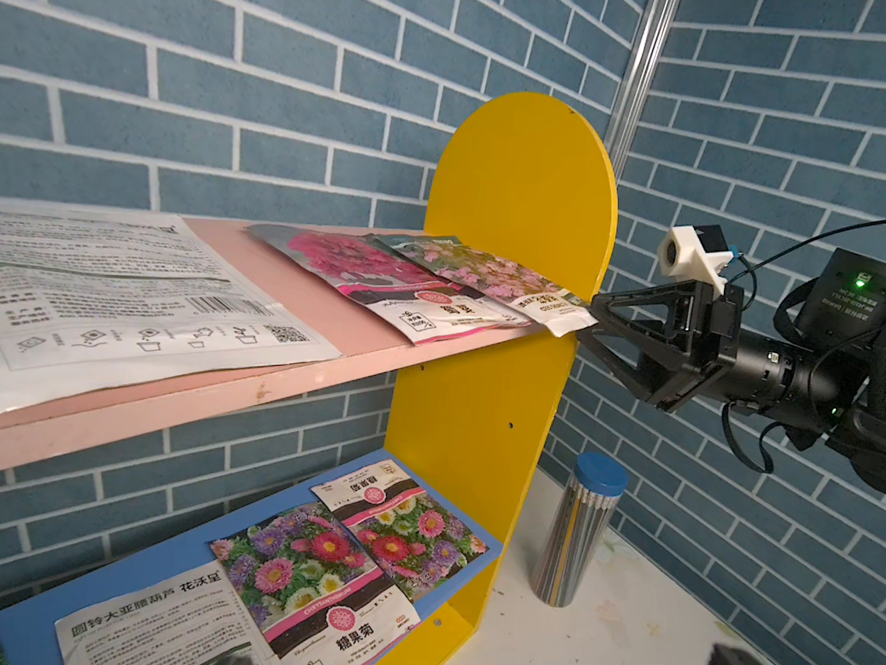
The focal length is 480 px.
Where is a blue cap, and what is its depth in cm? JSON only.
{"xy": [602, 475], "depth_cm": 58.7}
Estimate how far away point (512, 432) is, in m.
0.488
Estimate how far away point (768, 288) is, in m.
0.664
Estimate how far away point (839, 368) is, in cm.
35.1
